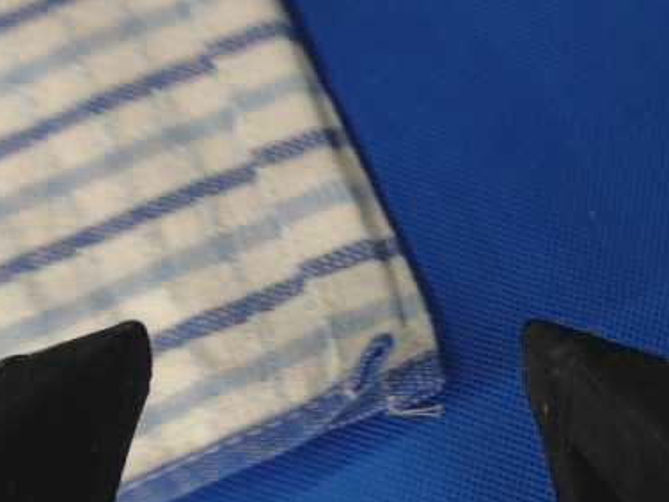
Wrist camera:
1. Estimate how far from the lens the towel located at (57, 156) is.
roughly 25.0 centimeters
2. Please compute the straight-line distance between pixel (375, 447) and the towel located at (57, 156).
roughly 9.2 centimeters
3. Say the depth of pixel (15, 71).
roughly 25.7 centimeters
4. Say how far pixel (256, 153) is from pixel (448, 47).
roughly 5.0 centimeters
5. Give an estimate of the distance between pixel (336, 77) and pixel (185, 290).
roughly 6.0 centimeters
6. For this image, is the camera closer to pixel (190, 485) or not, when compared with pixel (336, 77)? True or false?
true
